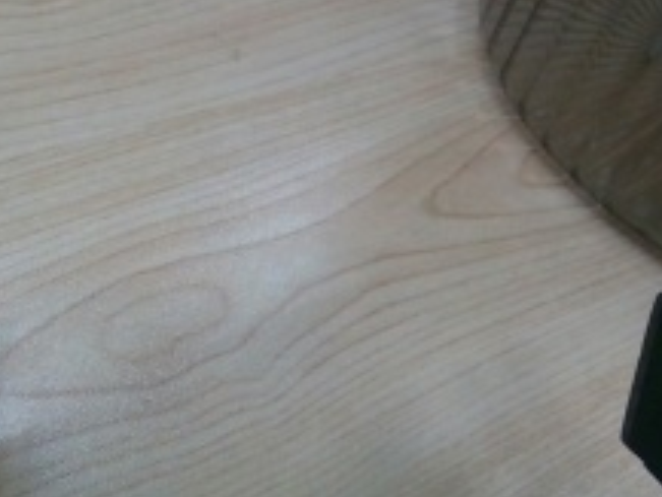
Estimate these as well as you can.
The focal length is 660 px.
- Depth ordering question: the point at column 538, row 416 in front of the point at column 205, row 489 relative to the camera? Reply YES or NO.
- NO
- Give me the depth of the point at column 102, row 404. Tell me briefly.
- Looks like 105 mm.
- Measured from the camera, is the point at column 32, row 254 farther than the point at column 218, row 50? Reply YES or NO.
- NO
- Looking at this photo, what's the depth of the point at column 99, row 160? Tell me briefly.
- 135 mm, roughly.
- Please report the distance between the lens and the point at column 562, row 385. Answer in a sentence.
- It's 133 mm away.
- Estimate the real-world distance between the point at column 205, row 489 and the point at column 102, row 404. Answer in a sentence.
- They're about 22 mm apart.
- Report the point-to-point distance between the point at column 562, row 385 and the point at column 99, row 160. Answer in a sentence.
- My estimate is 103 mm.
